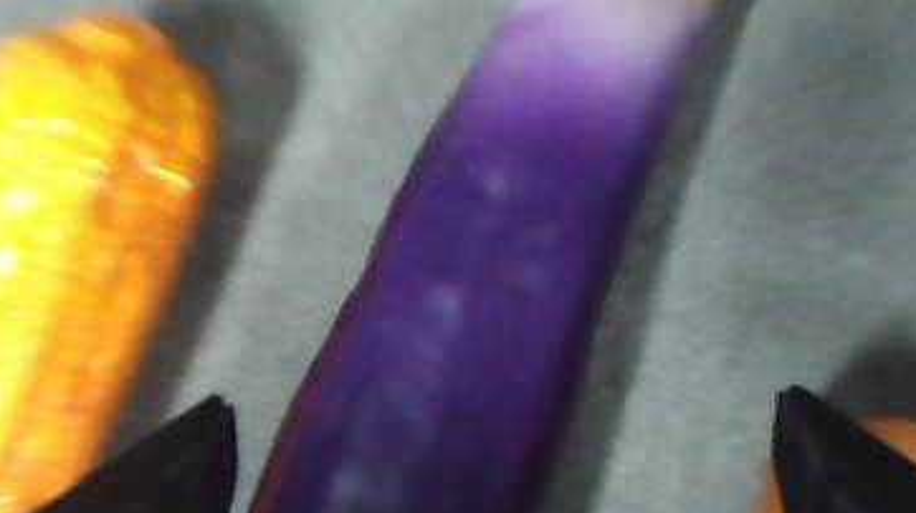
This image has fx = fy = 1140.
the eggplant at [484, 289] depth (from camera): 18.1 cm
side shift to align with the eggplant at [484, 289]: 0.4 cm left
